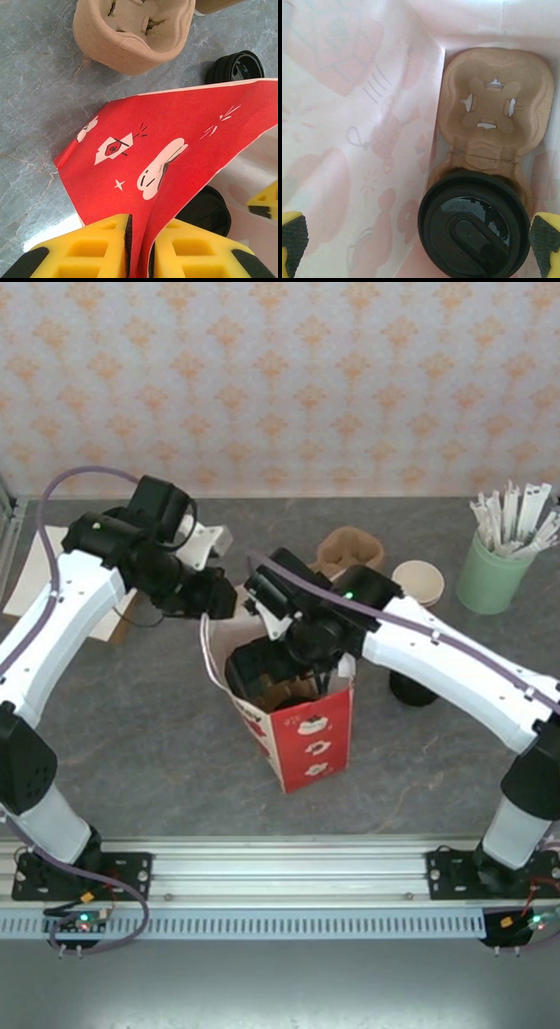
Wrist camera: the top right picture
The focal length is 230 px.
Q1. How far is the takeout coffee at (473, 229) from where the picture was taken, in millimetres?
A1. It's about 171 mm away.

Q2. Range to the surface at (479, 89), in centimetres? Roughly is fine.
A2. Estimated at 25 cm.

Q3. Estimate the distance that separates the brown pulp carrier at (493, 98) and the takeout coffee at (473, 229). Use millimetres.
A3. 143 mm

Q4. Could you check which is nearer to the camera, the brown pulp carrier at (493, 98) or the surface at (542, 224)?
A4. The surface at (542, 224).

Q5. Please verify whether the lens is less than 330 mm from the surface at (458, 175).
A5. yes

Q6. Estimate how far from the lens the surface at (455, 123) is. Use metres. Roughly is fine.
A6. 0.24 m.

